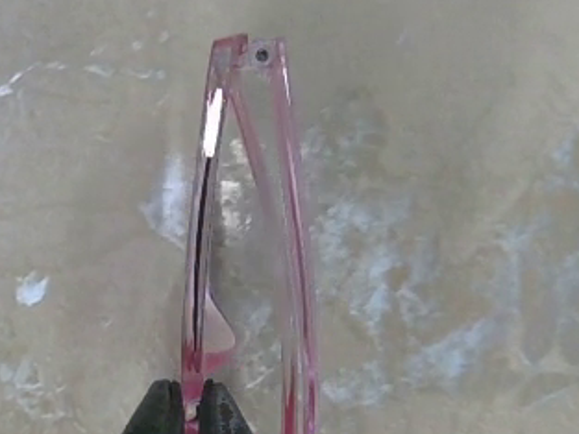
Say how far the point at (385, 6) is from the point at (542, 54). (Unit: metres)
0.050
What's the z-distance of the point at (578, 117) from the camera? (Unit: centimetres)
23.6
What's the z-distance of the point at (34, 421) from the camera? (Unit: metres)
0.207
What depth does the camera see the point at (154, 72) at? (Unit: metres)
0.206
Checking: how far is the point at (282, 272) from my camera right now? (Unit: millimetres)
219
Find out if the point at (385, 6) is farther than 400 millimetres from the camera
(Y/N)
N.
